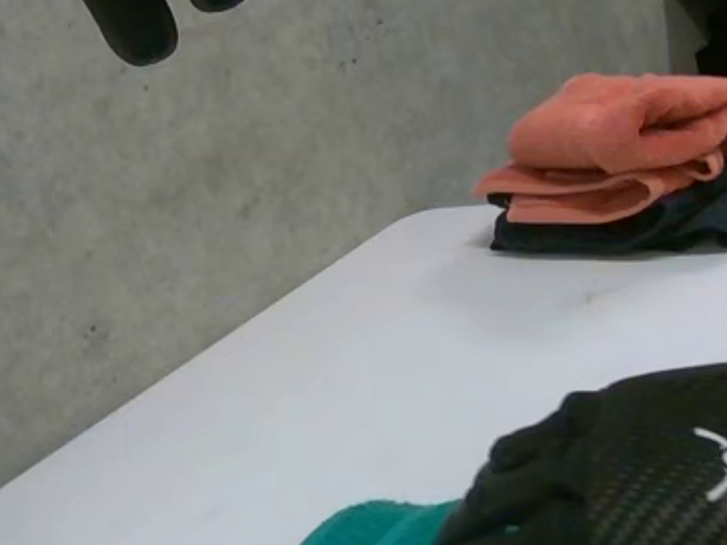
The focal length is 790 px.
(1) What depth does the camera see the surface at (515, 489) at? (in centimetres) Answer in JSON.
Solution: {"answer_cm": 24}
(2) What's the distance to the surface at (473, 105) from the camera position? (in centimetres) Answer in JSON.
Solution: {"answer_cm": 114}
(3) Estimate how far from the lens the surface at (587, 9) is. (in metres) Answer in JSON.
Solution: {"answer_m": 1.37}
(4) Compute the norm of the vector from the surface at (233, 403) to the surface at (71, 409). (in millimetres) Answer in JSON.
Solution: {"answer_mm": 165}
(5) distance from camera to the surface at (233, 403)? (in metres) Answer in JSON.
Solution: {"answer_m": 0.67}
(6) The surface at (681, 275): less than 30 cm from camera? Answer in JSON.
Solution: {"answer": false}
